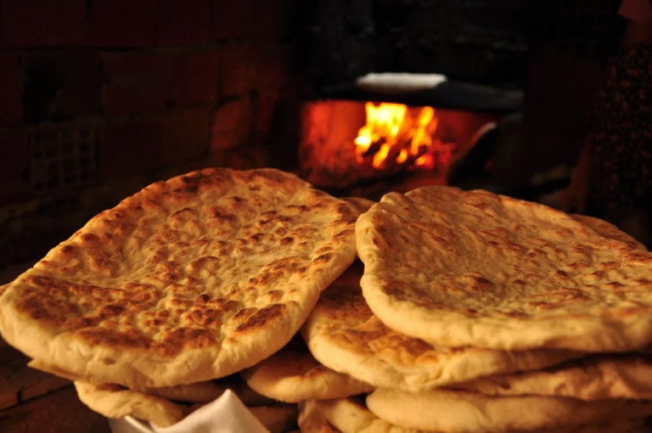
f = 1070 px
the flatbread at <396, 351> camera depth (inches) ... 36.2
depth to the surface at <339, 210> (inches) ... 40.2
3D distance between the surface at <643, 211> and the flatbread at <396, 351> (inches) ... 22.2
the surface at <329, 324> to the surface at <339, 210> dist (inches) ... 5.1
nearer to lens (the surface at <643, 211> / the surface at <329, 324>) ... surface at <329, 324>
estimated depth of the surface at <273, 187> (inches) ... 41.7
